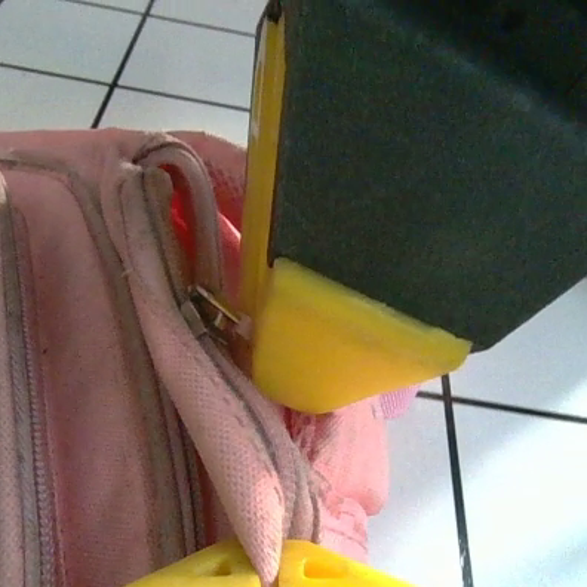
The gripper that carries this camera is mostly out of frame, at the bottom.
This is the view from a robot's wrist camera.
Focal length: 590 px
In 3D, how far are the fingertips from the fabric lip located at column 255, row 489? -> About 1.8cm.
